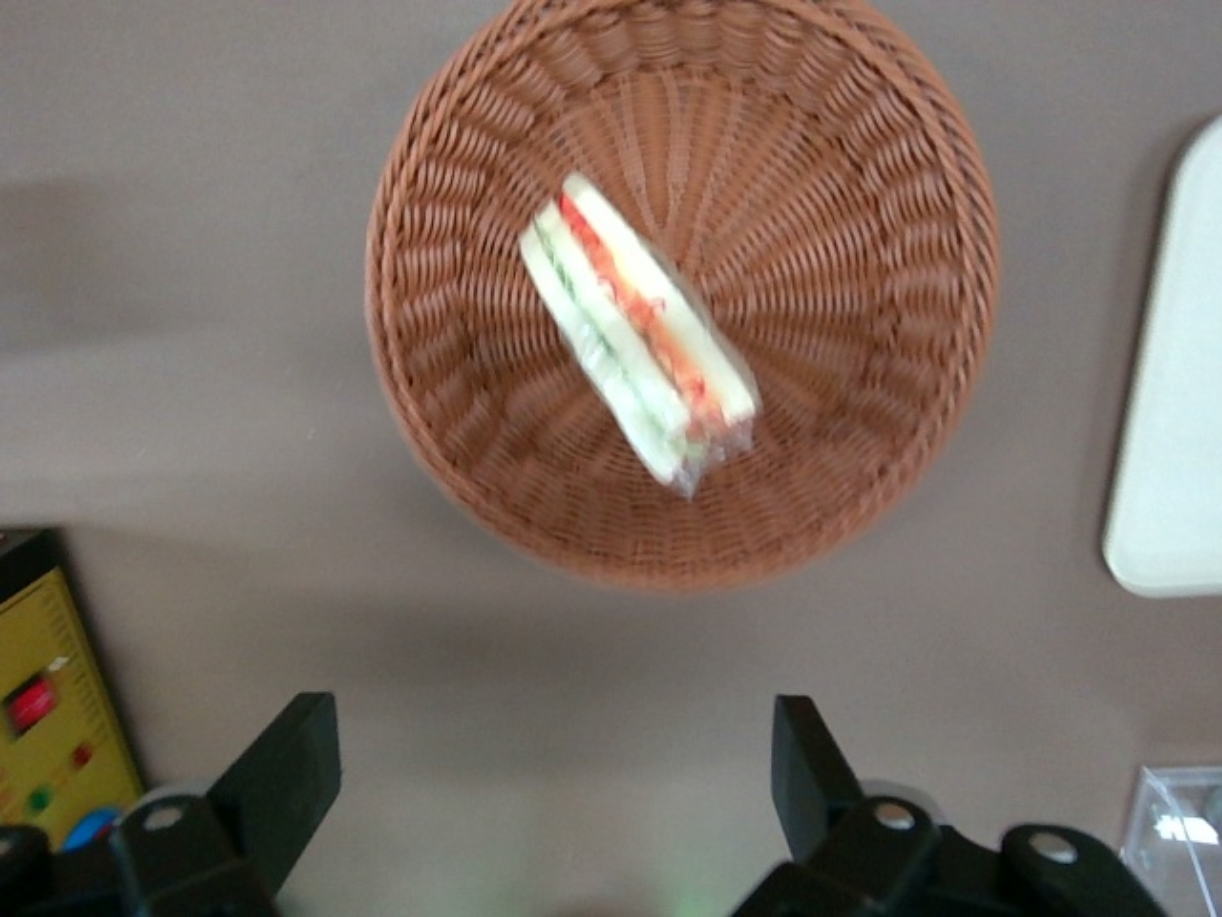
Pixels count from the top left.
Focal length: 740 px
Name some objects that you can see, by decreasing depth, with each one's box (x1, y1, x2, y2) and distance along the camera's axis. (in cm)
yellow electronic board: [0, 533, 143, 848]; 44.9 cm
white plastic tray: [1104, 118, 1222, 598]; 43.8 cm
brown wicker basket: [367, 0, 997, 590]; 36.2 cm
wrapped sandwich: [521, 174, 760, 497]; 29.1 cm

